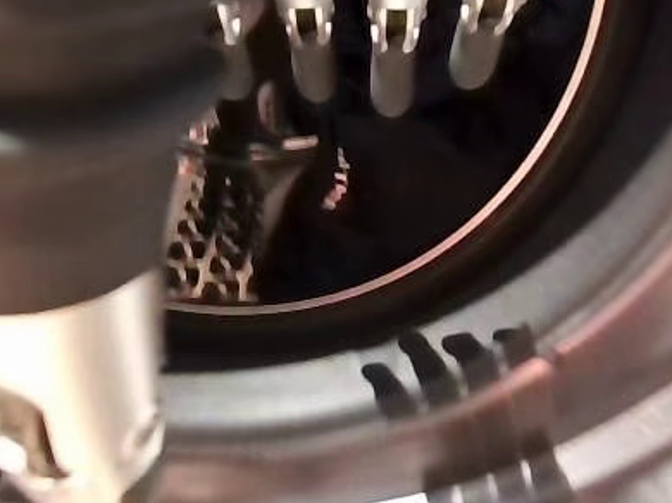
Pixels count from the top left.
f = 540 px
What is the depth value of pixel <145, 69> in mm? 59
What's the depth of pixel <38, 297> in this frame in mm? 70
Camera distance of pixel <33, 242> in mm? 65
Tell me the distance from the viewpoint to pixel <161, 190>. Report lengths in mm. 72
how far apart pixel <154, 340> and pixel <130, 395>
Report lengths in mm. 9
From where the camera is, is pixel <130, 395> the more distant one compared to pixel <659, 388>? No
